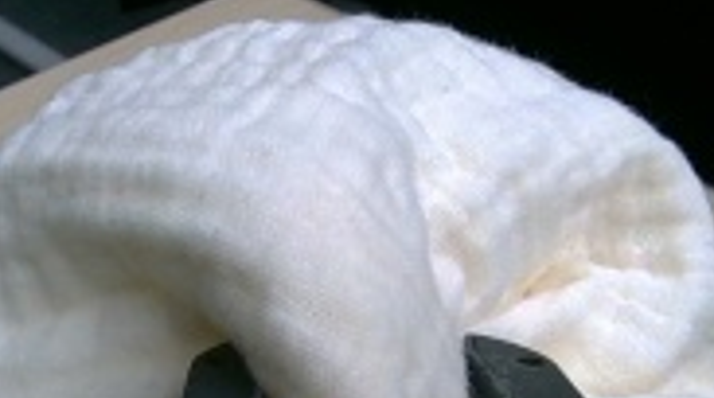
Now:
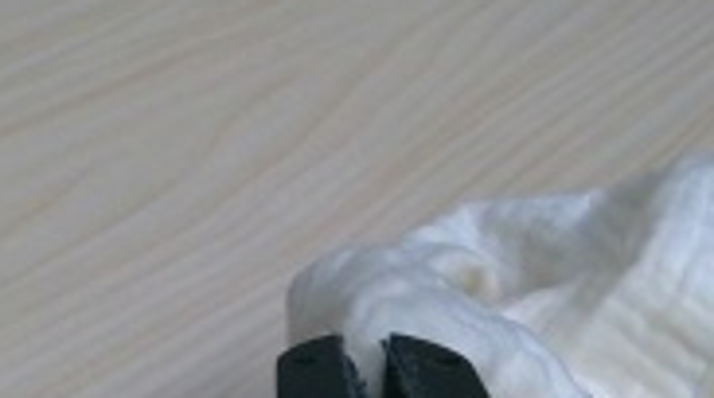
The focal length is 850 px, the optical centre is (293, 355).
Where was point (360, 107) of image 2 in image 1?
hidden
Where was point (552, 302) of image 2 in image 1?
hidden
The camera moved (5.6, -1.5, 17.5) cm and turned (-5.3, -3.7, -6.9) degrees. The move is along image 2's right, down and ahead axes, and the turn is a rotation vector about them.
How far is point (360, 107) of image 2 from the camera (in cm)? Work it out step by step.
In image 1: hidden, so can't triangulate
Depth ≈ 28.8 cm
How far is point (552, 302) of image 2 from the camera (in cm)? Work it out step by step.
In image 1: hidden, so can't triangulate
Depth ≈ 18.2 cm
